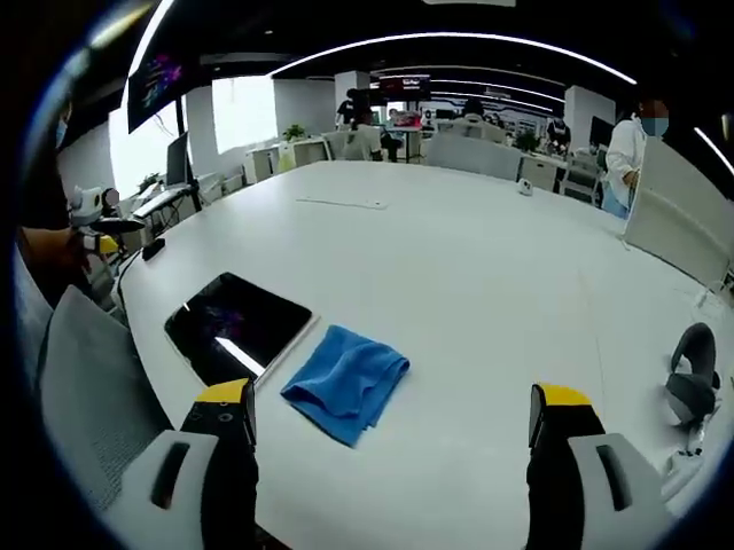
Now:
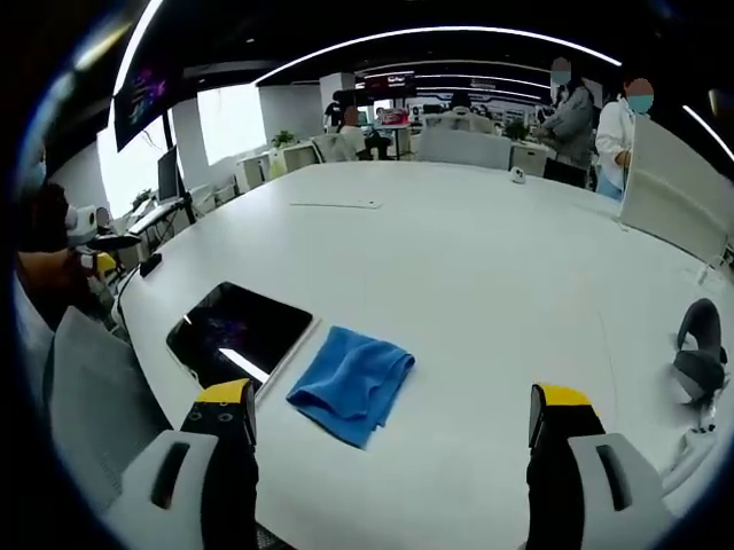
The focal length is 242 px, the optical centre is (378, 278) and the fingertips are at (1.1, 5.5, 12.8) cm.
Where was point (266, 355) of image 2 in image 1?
[263, 348]
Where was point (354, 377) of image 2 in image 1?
[350, 376]
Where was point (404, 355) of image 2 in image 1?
[399, 359]
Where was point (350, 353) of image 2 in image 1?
[346, 353]
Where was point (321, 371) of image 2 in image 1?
[317, 368]
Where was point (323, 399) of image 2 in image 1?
[317, 396]
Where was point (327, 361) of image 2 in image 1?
[323, 359]
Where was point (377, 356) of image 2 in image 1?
[373, 357]
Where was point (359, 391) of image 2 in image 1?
[353, 390]
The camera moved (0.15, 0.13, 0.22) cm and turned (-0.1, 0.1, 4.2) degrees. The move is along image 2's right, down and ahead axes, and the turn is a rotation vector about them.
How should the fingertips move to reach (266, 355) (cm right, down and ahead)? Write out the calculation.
Same point in image 1: (263, 348)
Lens distortion: too large to triangulate
Depth ≈ 23.4 cm
Right of the camera ≈ -12.2 cm
Down from the camera ≈ 8.5 cm
Offset = (right, down, depth) - fingertips = (-12.2, 8.5, 23.4) - (1.1, 5.5, 12.8) = (-13.3, 3.0, 10.6) cm
Between the fingers? no
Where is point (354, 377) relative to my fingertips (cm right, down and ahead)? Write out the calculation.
Same point in image 1: (350, 376)
Lens distortion: small
With the camera's turn undone = (350, 376) rotated by (0.1, -0.1, -4.2) degrees = (357, 377)
Disparity in x = 357 - 354 = 3 px, too small to triangulate
Depth ≈ 20.8 cm
Right of the camera ≈ -2.1 cm
Down from the camera ≈ 9.1 cm
Offset = (right, down, depth) - fingertips = (-2.1, 9.1, 20.8) - (1.1, 5.5, 12.8) = (-3.2, 3.6, 8.0) cm
Between the fingers? no
